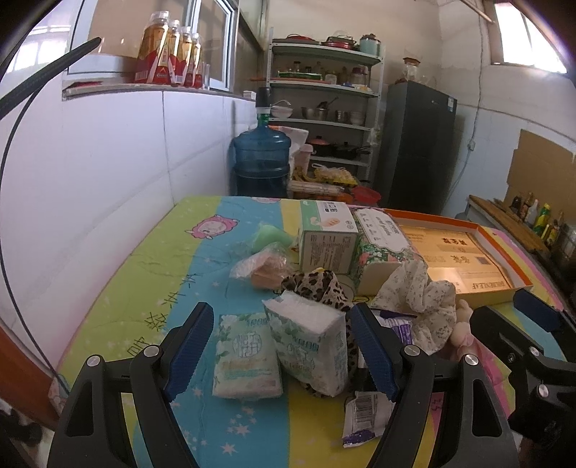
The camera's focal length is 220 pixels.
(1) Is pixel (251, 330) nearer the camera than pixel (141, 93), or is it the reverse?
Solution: pixel (251, 330)
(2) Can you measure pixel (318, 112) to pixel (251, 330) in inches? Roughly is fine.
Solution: 82
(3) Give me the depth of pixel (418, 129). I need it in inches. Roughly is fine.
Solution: 58
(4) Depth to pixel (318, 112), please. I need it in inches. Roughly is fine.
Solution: 70
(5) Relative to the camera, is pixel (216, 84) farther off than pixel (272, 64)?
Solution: no
